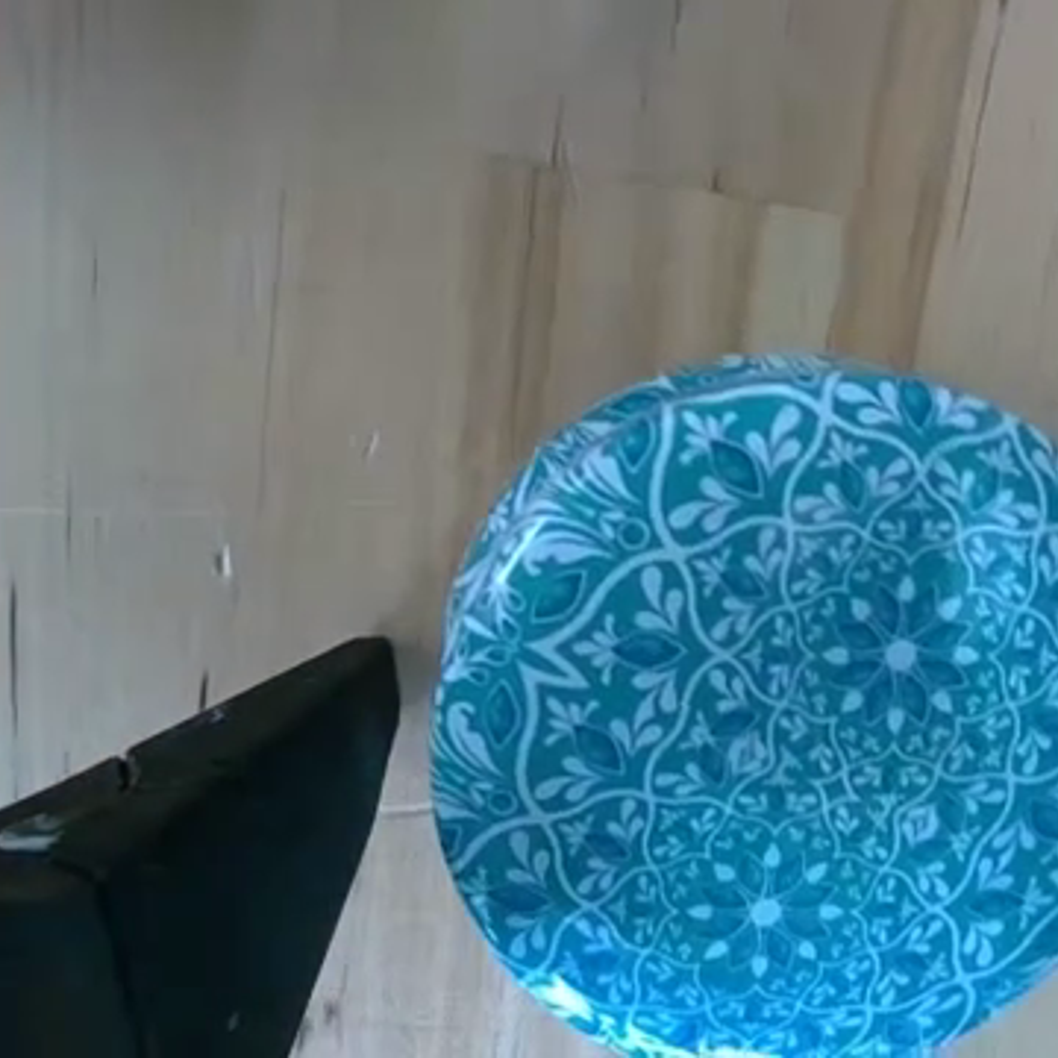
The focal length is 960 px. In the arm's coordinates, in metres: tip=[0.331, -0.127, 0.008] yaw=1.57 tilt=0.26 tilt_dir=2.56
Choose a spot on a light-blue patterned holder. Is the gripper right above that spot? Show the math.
Light-blue patterned holder: pixel (809, 706)
Going straight down, the gripper lands at: (724, 704)
Offset right in the image ≈ 0.000 m
Offset up in the image ≈ 0.009 m
Image right, in the arm's axes = (cos(yaw), sin(yaw)) = (cos(1.57), sin(1.57)) = (0.001, 1.000)
Image up, in the arm's axes = (-sin(yaw), cos(yaw)) = (-1.000, 0.001)
Move = offset right × image right + offset up × image up = 0.000 × (0.001, 1.000) + 0.009 × (-1.000, 0.001) = (-0.009, 0.000) m
Target = tip + move = (0.331, -0.127) + (-0.009, 0.000) = (0.322, -0.127) m
Length of the move = √((-0.009)² + 0.000²) = 0.009 m
Lined up (within 0.02 m)? 0.009 < 0.02, so yes
